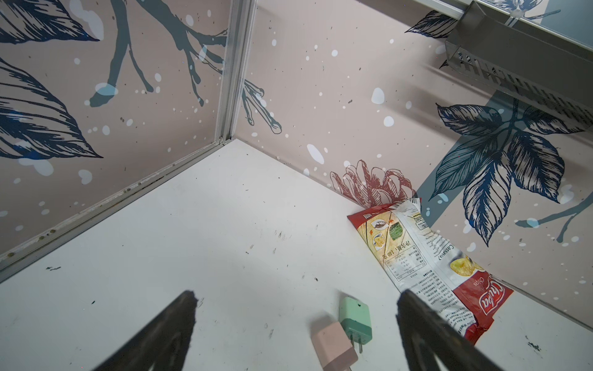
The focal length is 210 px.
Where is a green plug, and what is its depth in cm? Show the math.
Pixel: (355, 314)
Opposite edges: (341, 326), (370, 323)
Size in pixels = sqrt((370 - 341)^2 + (326 - 323)^2) = 29 px
True size: about 4.4 cm
Distance = focal length * true size / size in pixels = 210 * 4.4 / 29 = 31.9 cm
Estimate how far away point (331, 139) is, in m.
0.557
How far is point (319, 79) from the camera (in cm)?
50.4
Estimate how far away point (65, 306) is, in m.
0.226
